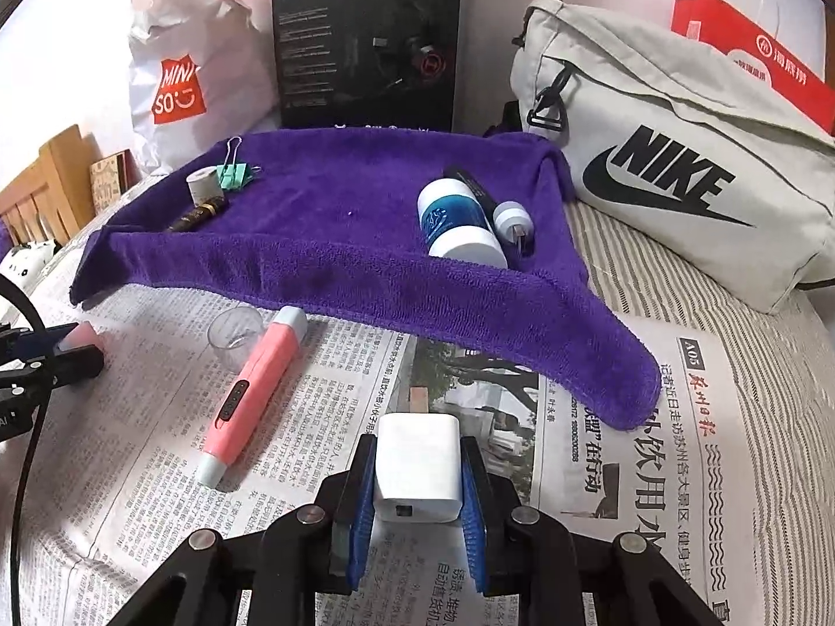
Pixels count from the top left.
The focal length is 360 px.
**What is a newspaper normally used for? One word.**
Reading

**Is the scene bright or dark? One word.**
Bright

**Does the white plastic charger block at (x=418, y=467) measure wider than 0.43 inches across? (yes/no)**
yes

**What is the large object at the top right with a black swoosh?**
It is an off-white Nike bag.

